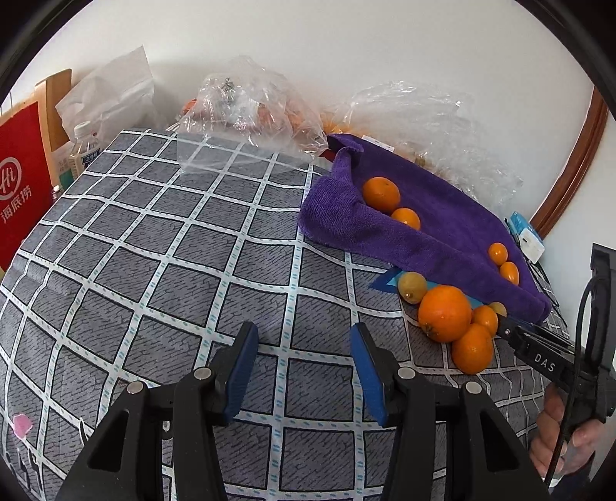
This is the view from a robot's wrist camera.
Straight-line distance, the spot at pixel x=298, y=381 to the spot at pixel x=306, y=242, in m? about 0.099 m
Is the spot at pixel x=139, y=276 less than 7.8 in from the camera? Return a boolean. true
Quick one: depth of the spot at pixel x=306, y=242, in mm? about 174 mm
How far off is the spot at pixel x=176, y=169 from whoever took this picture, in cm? about 19.6 cm
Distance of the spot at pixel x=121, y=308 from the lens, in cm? about 10.2 cm
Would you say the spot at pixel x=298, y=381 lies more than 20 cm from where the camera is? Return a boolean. false
